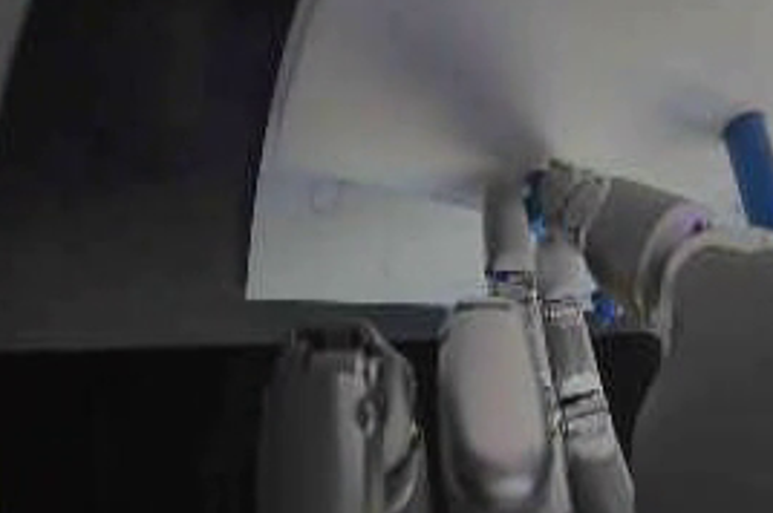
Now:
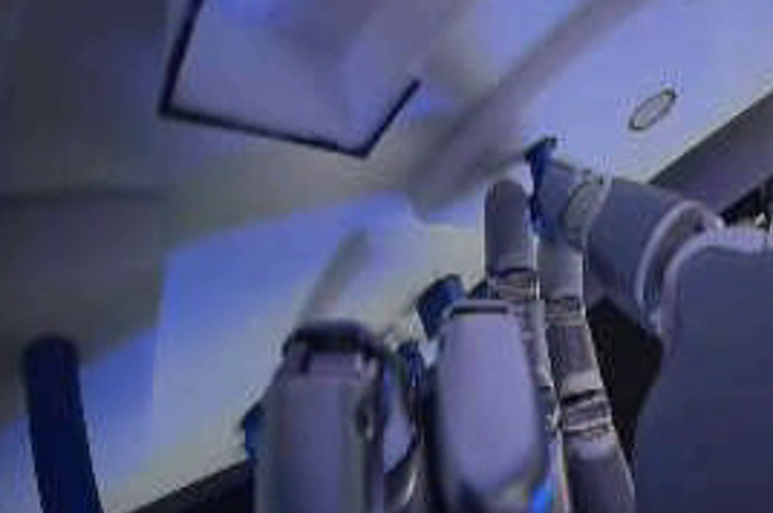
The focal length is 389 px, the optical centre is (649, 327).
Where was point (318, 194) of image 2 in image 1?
out of view
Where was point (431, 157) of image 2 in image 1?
out of view
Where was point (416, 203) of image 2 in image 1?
out of view
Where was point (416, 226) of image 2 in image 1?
out of view
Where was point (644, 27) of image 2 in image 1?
out of view
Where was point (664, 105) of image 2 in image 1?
out of view
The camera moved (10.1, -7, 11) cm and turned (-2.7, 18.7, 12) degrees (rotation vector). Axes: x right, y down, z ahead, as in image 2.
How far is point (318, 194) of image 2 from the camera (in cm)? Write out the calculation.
In image 1: out of view, so can't triangulate
Depth by eye ≈ 7.8 cm
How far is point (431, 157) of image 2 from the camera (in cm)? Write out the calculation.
In image 1: out of view, so can't triangulate
Depth by eye ≈ 9.9 cm
